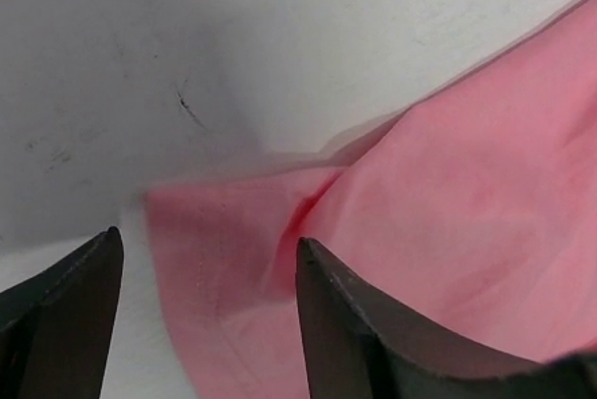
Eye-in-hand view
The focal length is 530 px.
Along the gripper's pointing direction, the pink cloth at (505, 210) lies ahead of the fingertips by 5 centimetres.
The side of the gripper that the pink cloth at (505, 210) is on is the right.
